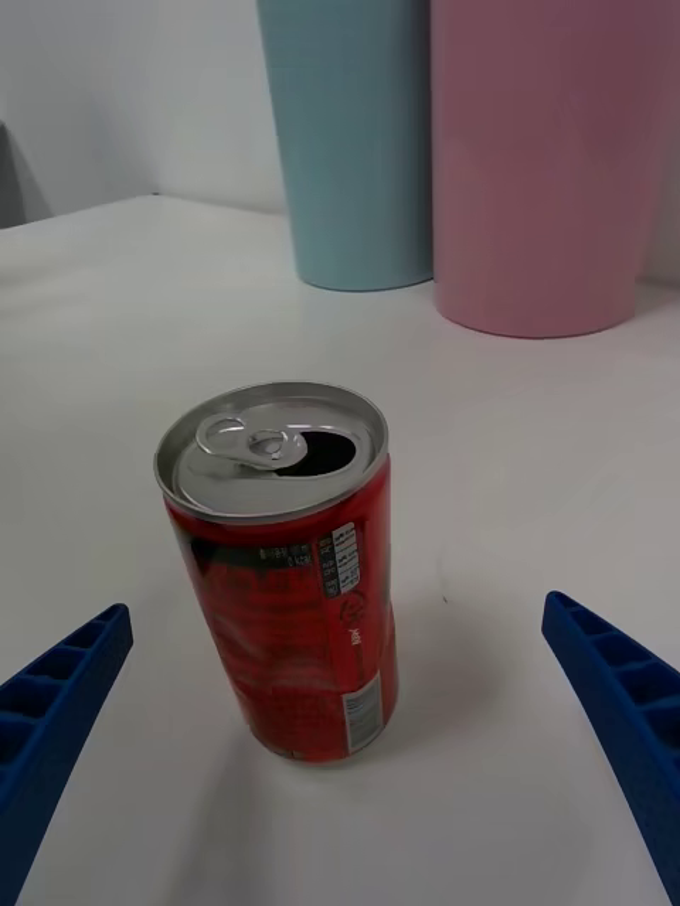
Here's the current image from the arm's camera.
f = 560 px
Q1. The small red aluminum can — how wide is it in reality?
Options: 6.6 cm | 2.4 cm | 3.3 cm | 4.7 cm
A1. 4.7 cm

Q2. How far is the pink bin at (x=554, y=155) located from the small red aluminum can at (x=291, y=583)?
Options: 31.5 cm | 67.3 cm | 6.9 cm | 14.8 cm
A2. 31.5 cm

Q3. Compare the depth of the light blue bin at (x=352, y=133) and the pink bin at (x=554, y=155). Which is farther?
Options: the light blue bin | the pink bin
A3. the light blue bin

